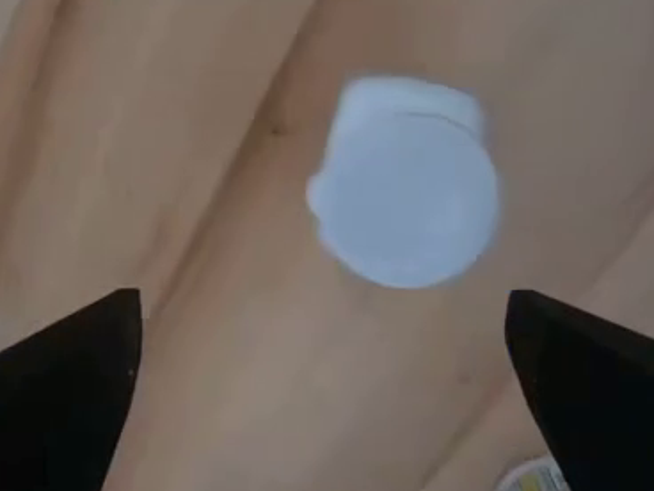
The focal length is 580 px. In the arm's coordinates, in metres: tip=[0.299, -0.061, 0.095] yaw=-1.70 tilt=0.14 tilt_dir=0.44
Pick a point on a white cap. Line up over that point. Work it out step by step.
White cap: at (406, 184)
Going straight down, the gripper lands at: (333, 276)
Error right in the picture ≈ 0.015 m
Error up in the picture ≈ 0.022 m
Picture right, in the arm's axes = (cos(yaw), sin(yaw)) = (cos(-1.70), sin(-1.70)) = (-0.129, -0.992)
Picture up, in the arm's axes = (-sin(yaw), cos(yaw)) = (0.992, -0.129)
Move = error right * picture right + error up * picture up = 0.015 * (-0.129, -0.992) + 0.022 * (0.992, -0.129) = (0.020, -0.018) m
New position = tip + move = (0.299, -0.061) + (0.020, -0.018) = (0.319, -0.079) m
Length of the move = sqrt(0.020^2 + (-0.018)^2) = 0.027 m
Lined up before moving (within 0.02 m)? 0.027 >= 0.02, so no
